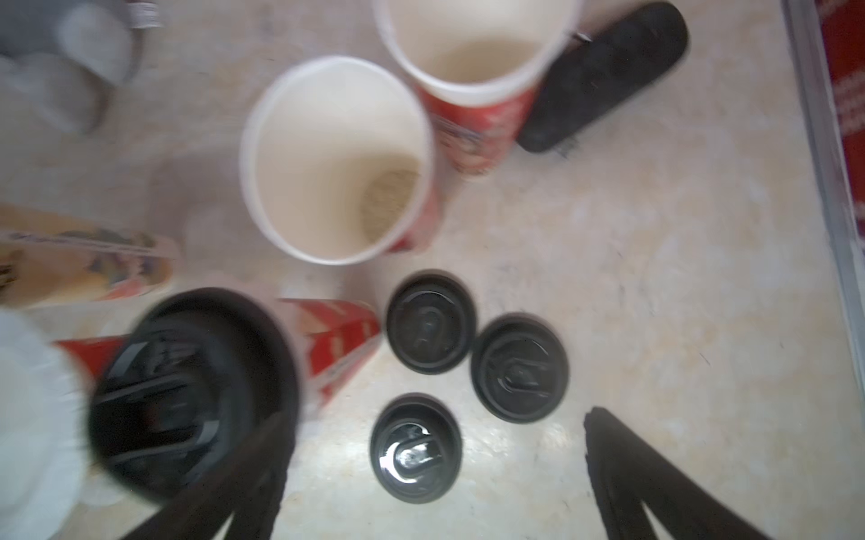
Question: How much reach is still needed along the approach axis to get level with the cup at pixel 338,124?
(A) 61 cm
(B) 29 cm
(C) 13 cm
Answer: C

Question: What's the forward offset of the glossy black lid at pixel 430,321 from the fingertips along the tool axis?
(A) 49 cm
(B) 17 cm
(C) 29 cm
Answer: B

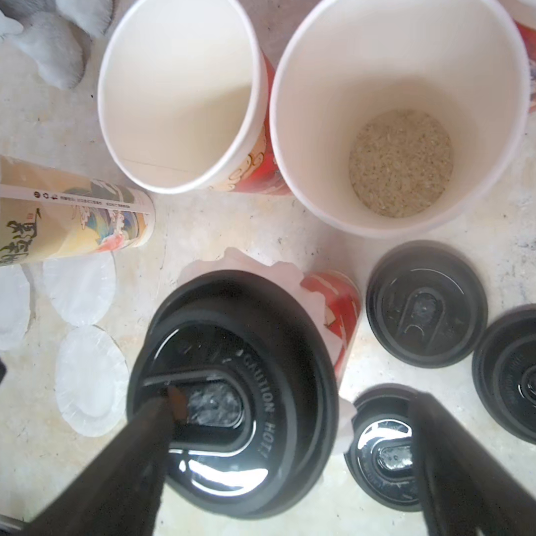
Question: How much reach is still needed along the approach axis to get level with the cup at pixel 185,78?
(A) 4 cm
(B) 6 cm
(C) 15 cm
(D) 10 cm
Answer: C

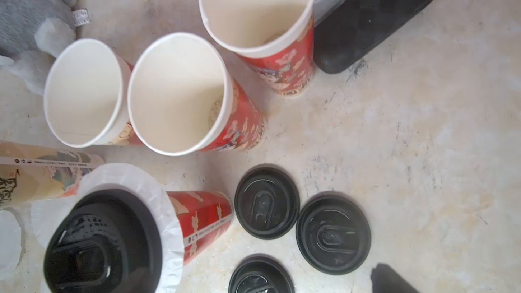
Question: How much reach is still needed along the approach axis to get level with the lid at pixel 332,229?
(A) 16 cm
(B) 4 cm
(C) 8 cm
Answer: A

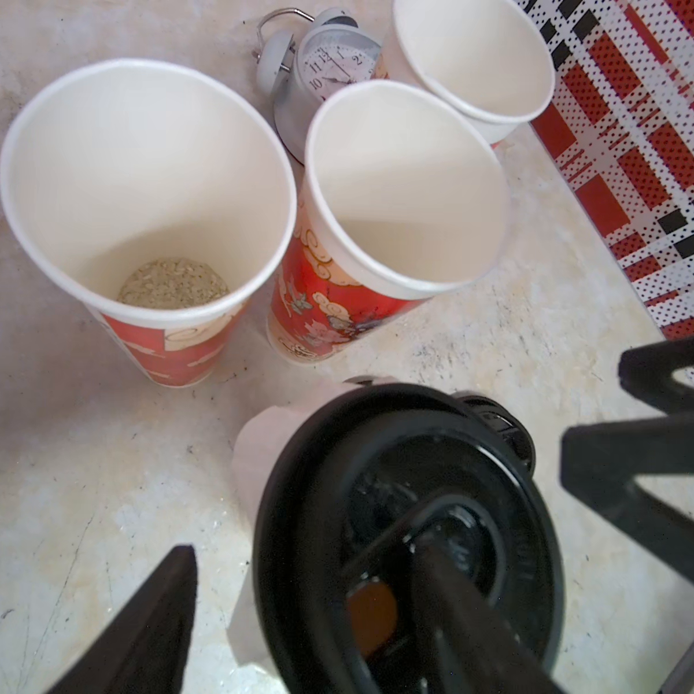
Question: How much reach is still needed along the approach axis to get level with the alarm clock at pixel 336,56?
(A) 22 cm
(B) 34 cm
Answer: B

